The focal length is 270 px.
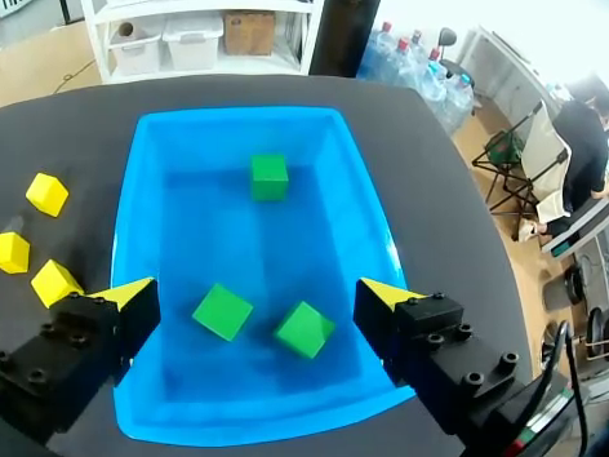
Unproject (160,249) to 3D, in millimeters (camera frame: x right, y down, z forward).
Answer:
(-117, 21, 202)

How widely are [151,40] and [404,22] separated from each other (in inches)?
62.43

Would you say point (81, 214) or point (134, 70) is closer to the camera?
point (81, 214)

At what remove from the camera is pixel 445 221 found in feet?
0.935

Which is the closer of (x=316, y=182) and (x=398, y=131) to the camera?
(x=316, y=182)

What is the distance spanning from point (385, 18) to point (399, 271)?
1.865 metres

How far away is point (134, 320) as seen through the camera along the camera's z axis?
8.2 cm

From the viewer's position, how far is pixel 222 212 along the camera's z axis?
230 millimetres

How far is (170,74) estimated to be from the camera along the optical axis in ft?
3.633

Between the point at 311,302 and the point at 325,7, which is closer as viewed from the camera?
the point at 311,302

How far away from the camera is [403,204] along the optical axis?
0.926 feet

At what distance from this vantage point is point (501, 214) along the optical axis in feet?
4.400

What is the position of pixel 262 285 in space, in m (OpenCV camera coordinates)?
(-0.032, 0.046, 0.211)

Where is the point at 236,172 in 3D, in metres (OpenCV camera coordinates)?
(-0.064, -0.053, 0.249)

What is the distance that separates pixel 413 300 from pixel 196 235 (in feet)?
0.598

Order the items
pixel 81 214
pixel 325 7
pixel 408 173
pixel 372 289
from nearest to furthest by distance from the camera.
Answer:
pixel 372 289, pixel 81 214, pixel 408 173, pixel 325 7

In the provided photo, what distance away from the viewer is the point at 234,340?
0.188m

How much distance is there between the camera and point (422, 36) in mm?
1468

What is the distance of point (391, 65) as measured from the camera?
1.209m

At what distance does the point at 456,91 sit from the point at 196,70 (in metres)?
1.370

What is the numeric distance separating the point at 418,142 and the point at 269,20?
125.5 centimetres

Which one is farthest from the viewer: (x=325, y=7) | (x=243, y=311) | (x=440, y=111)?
(x=440, y=111)

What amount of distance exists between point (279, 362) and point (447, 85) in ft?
4.896
